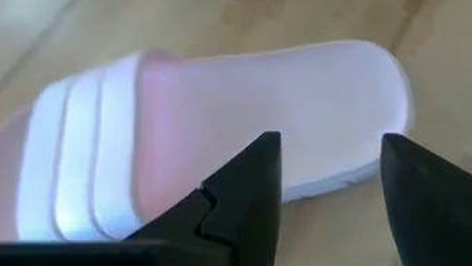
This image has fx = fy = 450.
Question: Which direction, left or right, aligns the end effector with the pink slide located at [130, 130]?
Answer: left

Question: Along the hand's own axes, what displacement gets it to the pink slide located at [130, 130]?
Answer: left: 3.5 inches / down: 1.8 inches / forward: 3.8 inches

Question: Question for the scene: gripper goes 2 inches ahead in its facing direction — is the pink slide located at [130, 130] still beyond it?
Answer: yes

